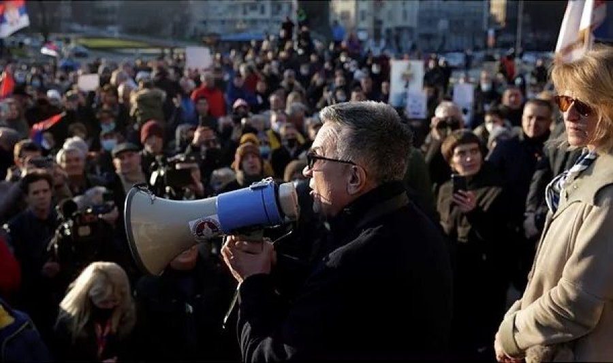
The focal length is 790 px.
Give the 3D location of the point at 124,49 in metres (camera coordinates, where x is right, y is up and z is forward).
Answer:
(-11.61, 8.45, 50.44)

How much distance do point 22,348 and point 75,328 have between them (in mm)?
727

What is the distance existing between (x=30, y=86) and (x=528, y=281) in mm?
14494

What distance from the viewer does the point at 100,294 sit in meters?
3.95

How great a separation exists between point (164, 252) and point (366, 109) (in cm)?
74

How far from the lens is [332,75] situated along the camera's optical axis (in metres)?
18.1

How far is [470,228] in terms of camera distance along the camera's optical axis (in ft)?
15.4

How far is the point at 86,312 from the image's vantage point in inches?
156

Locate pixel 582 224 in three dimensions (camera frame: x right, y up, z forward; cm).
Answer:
(83, -13, 237)

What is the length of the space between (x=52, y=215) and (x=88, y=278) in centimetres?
128

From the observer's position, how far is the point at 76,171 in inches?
246

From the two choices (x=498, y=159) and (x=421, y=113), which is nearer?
(x=498, y=159)

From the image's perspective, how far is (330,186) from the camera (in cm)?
227

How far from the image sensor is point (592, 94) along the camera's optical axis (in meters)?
2.50

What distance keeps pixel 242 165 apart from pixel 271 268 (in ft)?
12.4

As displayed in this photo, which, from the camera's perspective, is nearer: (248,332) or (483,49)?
(248,332)

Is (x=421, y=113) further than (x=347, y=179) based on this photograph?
Yes

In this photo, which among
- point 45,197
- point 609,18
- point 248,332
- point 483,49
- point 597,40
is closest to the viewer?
point 248,332

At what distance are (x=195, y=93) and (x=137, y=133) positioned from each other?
233 cm

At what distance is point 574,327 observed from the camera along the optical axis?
2.36 metres

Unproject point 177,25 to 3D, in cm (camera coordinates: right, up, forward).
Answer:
(-1049, 1267, 6406)

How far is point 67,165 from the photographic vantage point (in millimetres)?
6238

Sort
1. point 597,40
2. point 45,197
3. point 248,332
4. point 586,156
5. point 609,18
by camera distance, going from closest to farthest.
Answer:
point 248,332
point 586,156
point 45,197
point 597,40
point 609,18
